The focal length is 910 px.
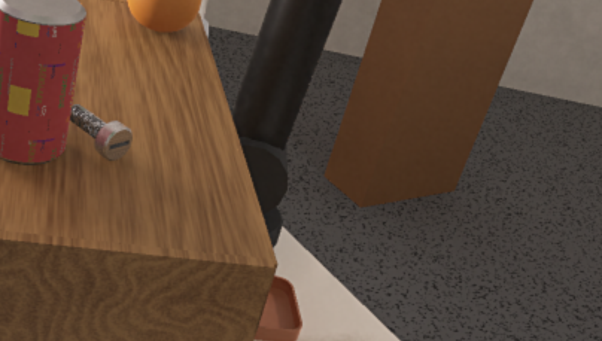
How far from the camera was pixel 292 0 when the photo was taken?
1.076 meters

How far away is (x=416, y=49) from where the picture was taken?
266.4 cm

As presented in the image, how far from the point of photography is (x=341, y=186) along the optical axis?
297.1 centimetres

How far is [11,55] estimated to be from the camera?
62.4cm

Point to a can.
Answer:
(32, 73)

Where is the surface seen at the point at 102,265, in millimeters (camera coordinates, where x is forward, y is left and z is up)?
(612, 136, -66)

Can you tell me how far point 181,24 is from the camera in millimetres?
951

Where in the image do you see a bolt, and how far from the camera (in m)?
(106,136), 0.693 m

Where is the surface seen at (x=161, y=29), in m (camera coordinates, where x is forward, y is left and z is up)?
(0.950, 0.147, 0.150)

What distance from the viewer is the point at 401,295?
100.63 inches

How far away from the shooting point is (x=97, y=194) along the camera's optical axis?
66.3 cm

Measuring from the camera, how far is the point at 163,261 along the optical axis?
62.1 centimetres
